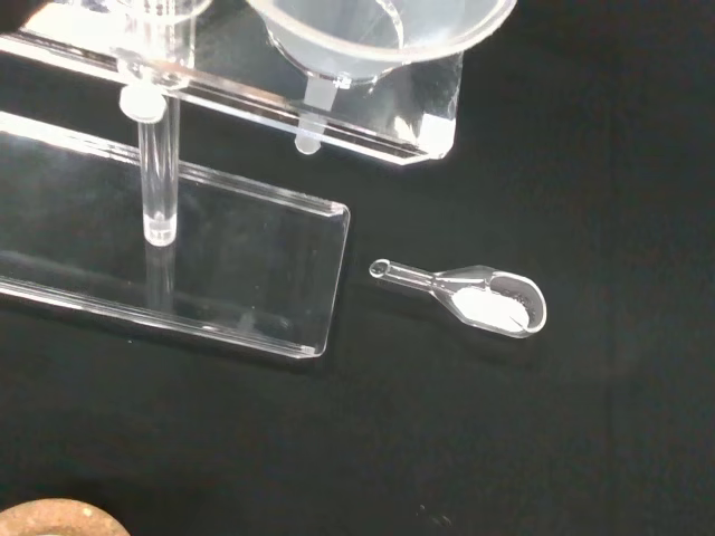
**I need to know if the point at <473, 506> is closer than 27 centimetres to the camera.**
No

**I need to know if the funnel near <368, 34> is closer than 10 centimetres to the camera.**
No

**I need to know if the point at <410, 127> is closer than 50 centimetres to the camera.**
Yes

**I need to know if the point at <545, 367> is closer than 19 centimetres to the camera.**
No

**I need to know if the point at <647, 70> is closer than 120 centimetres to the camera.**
Yes

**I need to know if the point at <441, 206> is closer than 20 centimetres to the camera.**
No

